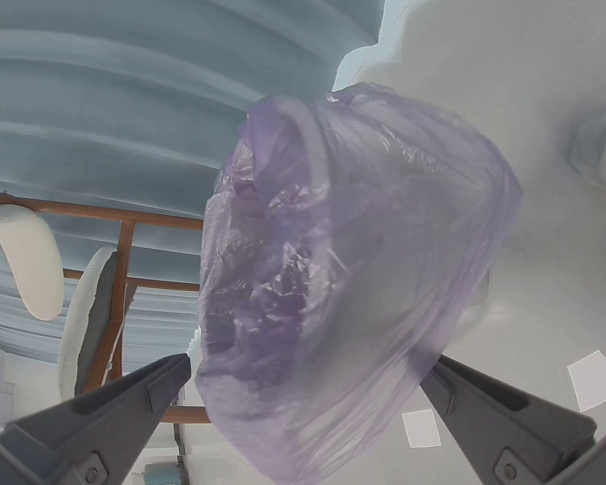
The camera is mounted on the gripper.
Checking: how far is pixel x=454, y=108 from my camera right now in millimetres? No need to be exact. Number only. 258
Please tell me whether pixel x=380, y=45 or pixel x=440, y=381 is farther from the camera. pixel x=380, y=45
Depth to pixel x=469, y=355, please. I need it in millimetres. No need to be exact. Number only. 211
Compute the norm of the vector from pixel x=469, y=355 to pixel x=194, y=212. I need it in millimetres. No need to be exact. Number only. 670
